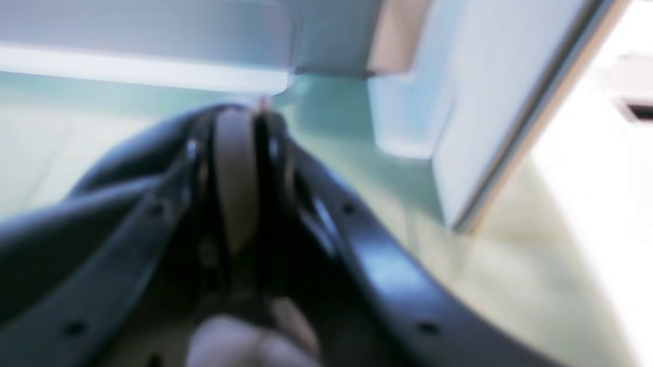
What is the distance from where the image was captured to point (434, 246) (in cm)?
44.1

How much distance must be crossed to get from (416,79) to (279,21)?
0.655ft

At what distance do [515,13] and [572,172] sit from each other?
0.737 ft

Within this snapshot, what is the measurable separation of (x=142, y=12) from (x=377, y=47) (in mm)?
330

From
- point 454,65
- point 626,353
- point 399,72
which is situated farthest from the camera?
point 399,72

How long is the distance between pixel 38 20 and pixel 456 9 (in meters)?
0.558

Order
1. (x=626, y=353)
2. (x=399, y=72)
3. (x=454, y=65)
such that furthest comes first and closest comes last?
(x=399, y=72), (x=454, y=65), (x=626, y=353)

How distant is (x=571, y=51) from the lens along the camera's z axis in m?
0.356

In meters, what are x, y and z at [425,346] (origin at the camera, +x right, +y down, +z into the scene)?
(0.012, 0.020, 0.056)

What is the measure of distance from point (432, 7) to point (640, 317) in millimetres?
401

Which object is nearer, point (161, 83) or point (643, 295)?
point (643, 295)

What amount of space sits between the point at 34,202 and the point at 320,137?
32.2cm

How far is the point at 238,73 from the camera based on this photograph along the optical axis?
2.029 feet

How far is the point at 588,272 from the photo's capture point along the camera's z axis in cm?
44.8

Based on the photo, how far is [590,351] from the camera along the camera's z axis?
39.0 centimetres

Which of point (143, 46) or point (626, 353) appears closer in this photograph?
point (626, 353)

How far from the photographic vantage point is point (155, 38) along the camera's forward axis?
1.950ft

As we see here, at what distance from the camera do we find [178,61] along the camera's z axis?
2.021ft

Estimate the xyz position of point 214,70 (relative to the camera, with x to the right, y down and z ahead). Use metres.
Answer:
(-0.163, -0.164, 0.616)

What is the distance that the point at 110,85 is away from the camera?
0.555 m

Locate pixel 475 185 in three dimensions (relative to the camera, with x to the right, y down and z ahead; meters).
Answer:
(0.134, 0.001, 0.434)

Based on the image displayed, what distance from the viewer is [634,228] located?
1.649 feet

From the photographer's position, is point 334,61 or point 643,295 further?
point 334,61
